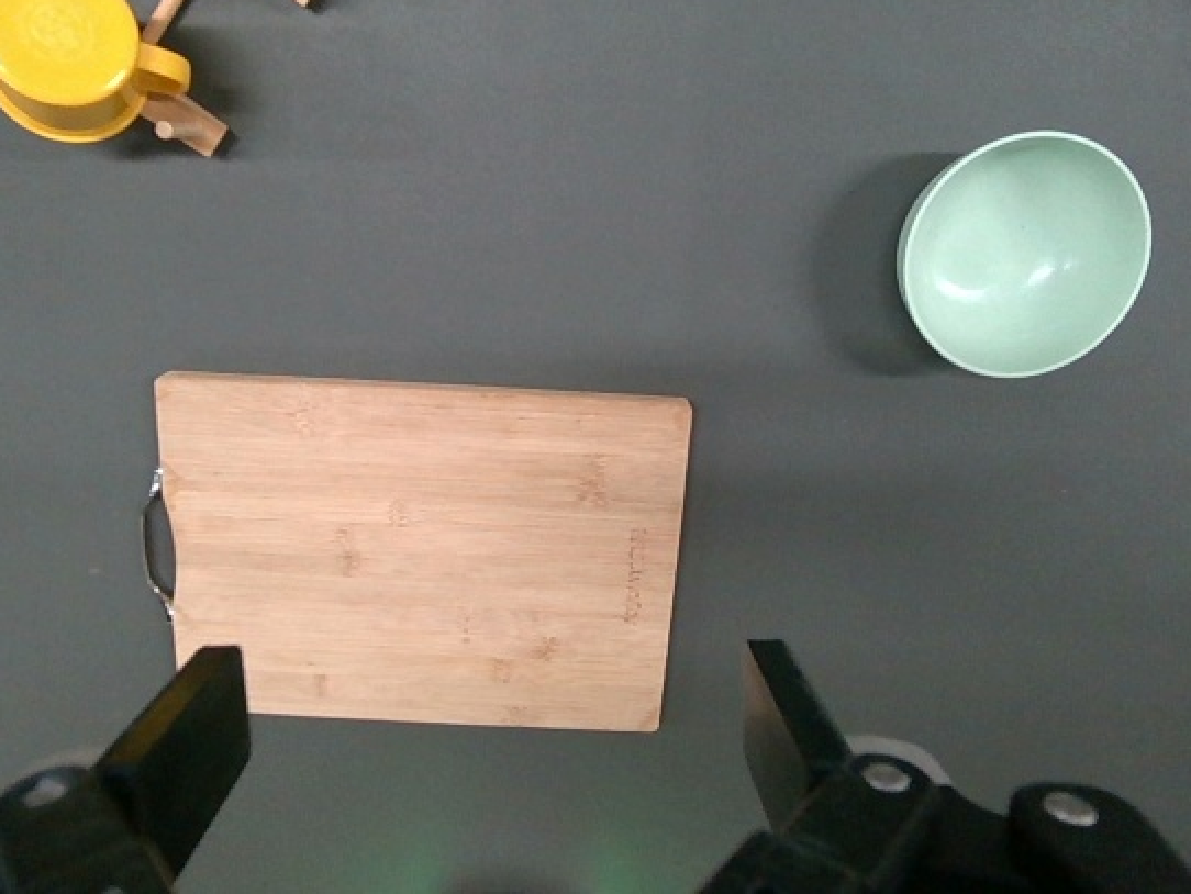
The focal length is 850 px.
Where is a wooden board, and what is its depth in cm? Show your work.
Location: (409, 552)
Edges: (175, 540), (676, 565)
Span in the image = sqrt((676 - 175)^2 + (565 - 540)^2) = 502 px
True span: about 32.4 cm
Distance from the camera = focal length * true span / span in the image = 850 * 32.4 / 502 = 54.9 cm
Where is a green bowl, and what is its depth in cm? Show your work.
Location: (1025, 244)
Edges: (975, 150), (1079, 357)
Span in the image = sqrt((1079 - 975)^2 + (357 - 150)^2) = 232 px
True span: about 13.0 cm
Distance from the camera = focal length * true span / span in the image = 850 * 13.0 / 232 = 47.6 cm
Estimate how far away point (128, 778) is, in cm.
11.3
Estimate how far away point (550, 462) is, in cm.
53.2
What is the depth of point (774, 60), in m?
0.482
